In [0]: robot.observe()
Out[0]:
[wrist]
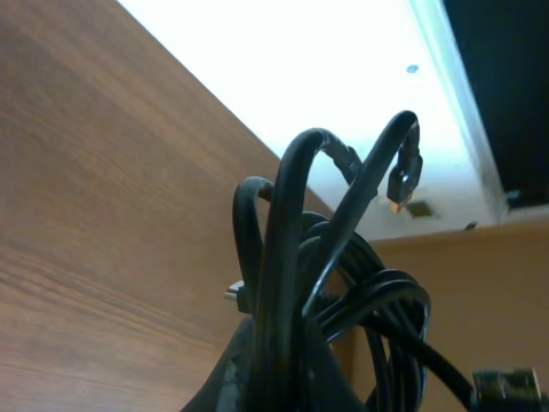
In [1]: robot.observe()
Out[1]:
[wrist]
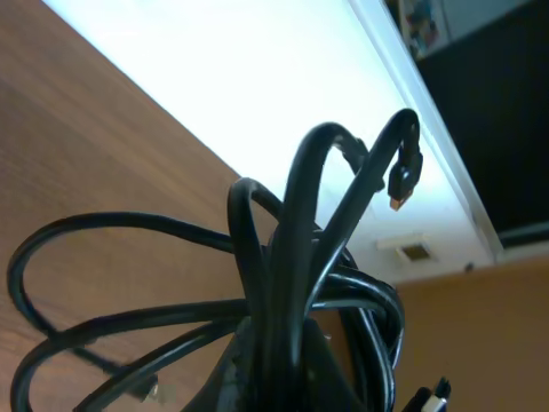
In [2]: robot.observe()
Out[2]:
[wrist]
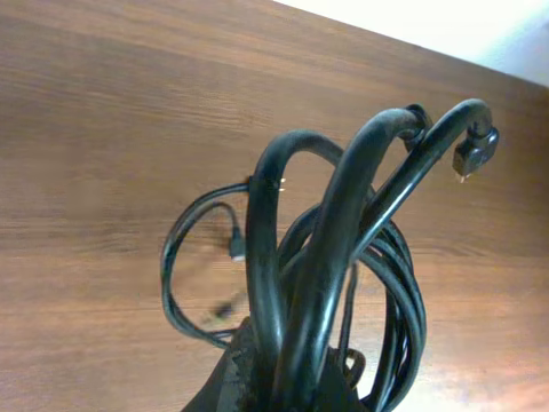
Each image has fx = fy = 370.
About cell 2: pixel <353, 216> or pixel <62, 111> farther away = pixel <62, 111>
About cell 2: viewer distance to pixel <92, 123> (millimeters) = 443
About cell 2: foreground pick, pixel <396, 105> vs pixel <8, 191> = pixel <8, 191>
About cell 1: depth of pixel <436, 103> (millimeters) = 711
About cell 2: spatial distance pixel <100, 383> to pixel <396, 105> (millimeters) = 600
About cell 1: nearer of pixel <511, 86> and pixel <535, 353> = pixel <511, 86>
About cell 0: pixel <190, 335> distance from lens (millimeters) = 566
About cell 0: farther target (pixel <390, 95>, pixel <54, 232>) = pixel <390, 95>
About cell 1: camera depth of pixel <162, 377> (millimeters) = 531
